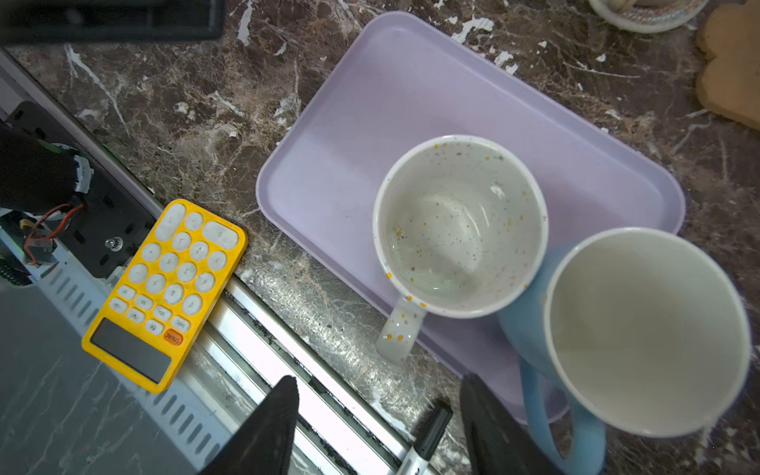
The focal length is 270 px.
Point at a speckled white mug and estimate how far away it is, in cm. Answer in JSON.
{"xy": [460, 221], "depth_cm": 22.8}
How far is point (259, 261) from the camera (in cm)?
24.5
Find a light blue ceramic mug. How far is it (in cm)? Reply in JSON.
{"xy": [626, 322], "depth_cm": 15.8}
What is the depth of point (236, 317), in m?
0.24
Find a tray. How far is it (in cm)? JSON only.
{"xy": [410, 88], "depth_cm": 25.1}
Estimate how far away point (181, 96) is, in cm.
27.4
